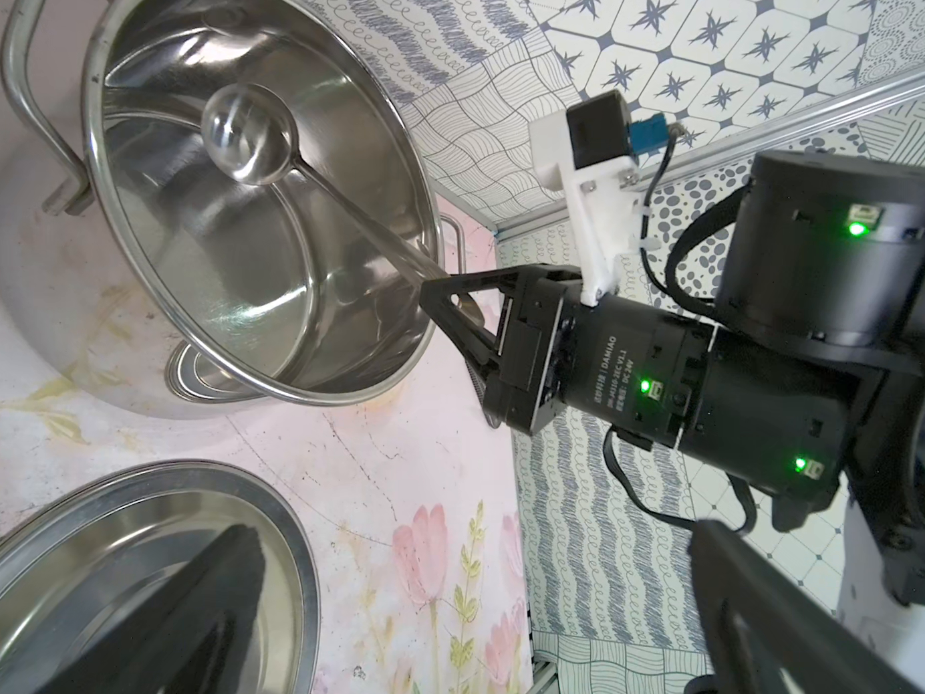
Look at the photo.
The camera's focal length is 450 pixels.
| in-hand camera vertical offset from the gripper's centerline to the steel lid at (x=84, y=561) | 177 millimetres down |
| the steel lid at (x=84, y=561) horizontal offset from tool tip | 242 millimetres left |
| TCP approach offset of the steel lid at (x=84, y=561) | 116 millimetres |
